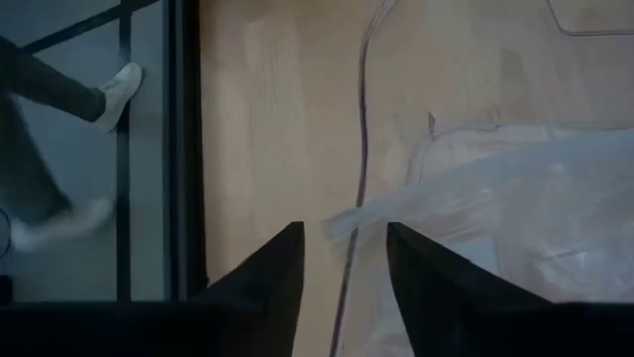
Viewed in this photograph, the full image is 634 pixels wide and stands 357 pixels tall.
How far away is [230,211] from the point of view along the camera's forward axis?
0.226m

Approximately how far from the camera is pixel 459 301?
0.063 m

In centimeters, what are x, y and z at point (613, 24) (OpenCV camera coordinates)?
(14.9, -7.9, 16.1)

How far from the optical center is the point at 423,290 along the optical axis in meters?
0.078

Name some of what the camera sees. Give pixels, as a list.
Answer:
- clear plastic bag (337,223)

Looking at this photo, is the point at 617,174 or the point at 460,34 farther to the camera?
the point at 460,34

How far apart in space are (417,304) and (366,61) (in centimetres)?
16.4

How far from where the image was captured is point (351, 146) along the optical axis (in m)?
0.201

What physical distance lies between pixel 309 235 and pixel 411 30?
143 millimetres

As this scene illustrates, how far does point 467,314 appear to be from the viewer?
0.061 meters

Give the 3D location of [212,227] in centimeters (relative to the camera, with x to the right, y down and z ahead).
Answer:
(-7.6, 3.3, 22.9)

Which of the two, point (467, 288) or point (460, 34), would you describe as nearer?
point (467, 288)

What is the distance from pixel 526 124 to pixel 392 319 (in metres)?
0.129

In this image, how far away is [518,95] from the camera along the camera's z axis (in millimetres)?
172

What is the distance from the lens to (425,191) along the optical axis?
0.182 metres

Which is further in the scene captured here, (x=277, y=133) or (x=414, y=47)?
(x=277, y=133)

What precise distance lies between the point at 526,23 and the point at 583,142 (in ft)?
0.235

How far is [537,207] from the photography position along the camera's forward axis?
16.2 centimetres
